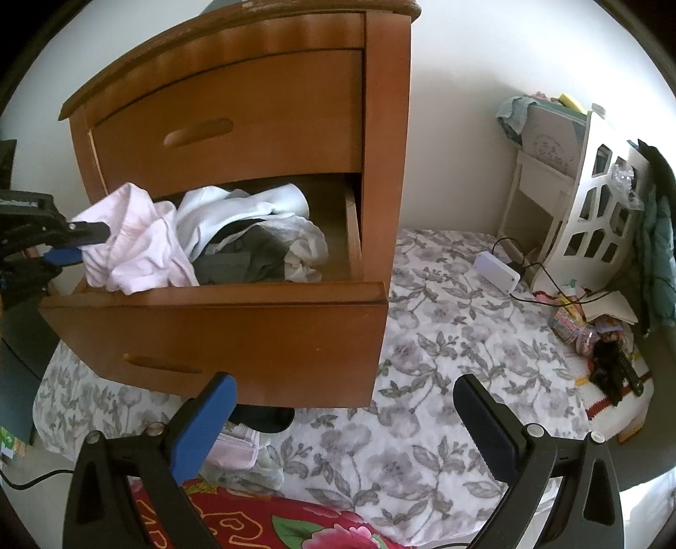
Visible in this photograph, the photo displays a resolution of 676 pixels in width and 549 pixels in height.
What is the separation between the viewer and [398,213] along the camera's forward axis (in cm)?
30.3

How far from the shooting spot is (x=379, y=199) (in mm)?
290

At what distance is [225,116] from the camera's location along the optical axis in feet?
0.70

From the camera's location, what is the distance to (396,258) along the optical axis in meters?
0.59

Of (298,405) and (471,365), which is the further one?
(471,365)

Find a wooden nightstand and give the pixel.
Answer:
[262,110]

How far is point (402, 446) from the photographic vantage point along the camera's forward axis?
1.008 feet

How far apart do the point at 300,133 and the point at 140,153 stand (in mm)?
219

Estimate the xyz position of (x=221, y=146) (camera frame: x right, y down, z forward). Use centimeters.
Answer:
(-13.9, -17.5, 23.9)

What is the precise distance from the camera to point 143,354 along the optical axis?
0.583 feet

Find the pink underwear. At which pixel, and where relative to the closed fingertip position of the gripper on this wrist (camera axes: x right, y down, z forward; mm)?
(135, 249), offset (-144, -69, 6)

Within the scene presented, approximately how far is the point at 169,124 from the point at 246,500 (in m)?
0.42

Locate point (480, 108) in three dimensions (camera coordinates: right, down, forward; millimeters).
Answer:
(354, -485, 461)

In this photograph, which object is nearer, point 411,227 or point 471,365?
point 471,365

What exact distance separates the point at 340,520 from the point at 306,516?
0.03 metres

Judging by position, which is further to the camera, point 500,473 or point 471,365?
point 471,365

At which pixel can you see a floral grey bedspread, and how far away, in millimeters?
[444, 363], 399 millimeters

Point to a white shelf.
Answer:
(592,199)

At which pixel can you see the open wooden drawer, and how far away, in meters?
(220,313), 0.140 meters

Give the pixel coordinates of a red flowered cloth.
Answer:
[296, 524]

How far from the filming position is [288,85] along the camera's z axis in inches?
7.73

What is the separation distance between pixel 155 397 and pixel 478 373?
56.0 cm

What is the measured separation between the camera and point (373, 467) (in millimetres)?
288
